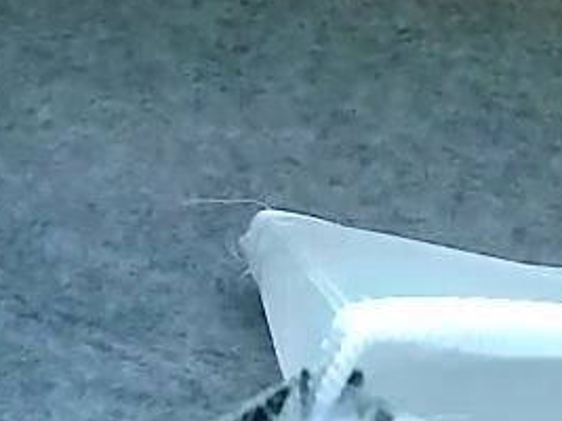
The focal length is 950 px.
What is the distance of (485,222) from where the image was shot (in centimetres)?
33.9

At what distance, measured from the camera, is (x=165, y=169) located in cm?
35.0

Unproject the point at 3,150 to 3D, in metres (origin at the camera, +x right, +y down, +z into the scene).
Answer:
(-0.101, -0.022, 0.354)

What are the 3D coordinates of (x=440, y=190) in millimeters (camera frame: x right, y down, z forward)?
(59, -7, 346)

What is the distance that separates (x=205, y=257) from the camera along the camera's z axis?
1.080 ft

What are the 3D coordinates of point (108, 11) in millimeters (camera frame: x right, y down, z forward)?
(-69, -80, 393)

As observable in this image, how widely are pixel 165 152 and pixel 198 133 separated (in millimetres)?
15

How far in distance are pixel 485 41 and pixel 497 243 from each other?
0.098 meters

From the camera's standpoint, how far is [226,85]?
37.3 centimetres

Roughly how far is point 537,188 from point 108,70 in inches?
6.70

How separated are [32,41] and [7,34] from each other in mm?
11

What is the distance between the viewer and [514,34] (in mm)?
392

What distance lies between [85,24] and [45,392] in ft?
0.516

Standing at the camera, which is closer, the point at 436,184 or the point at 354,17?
the point at 436,184

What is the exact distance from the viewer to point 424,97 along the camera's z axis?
0.372 meters

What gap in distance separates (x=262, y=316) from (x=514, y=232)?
9.7 centimetres

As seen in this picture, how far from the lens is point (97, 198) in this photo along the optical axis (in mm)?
343

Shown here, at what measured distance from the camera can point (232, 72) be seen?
37.7 cm

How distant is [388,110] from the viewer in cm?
36.8
